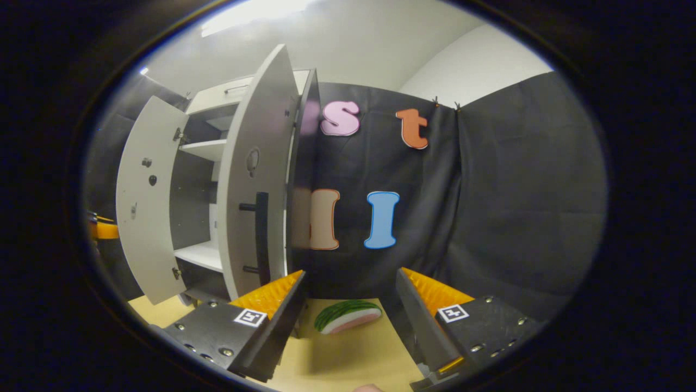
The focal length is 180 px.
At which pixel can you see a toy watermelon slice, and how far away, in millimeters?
(348, 316), 582 millimeters

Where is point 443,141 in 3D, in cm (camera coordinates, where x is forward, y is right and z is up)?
(87.9, 56.2, 39.8)

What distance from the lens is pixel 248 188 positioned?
0.732ft

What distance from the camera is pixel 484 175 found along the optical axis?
71.9 centimetres

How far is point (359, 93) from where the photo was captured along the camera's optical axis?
0.81m

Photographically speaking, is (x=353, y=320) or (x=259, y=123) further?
(x=353, y=320)

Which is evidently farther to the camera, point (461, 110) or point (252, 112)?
point (461, 110)

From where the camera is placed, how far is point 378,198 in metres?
0.84

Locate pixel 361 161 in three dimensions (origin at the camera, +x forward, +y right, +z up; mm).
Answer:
(822, 60, 212)

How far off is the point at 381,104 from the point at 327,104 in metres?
0.30

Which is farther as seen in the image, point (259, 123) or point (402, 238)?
point (402, 238)

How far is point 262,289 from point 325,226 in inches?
28.09

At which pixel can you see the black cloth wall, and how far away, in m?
(489, 207), 0.686 m

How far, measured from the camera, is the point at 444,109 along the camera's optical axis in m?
0.88

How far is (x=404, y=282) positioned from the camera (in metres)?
0.12

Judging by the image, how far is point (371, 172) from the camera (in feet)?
2.73

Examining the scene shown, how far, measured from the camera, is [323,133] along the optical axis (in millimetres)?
787

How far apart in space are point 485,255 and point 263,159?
1020 mm

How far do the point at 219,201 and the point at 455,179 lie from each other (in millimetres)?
1091
